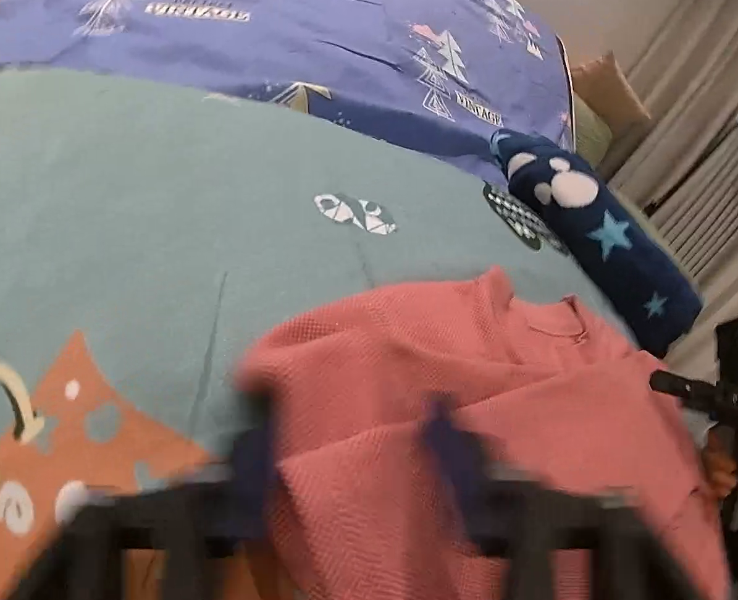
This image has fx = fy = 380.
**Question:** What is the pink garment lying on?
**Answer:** It is lying on a teal bedspread with printed designs.

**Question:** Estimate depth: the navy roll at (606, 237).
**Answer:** Somewhere near 14.5 inches.

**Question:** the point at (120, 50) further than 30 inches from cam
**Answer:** No.

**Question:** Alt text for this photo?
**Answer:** A gripper reaches toward a piece of clothing on a bed with colourful printed bedding.

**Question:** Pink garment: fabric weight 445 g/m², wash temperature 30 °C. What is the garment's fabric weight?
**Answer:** The garment's fabric weight is 445 g/m².

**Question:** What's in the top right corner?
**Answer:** Grey curtains hang in the top right corner.

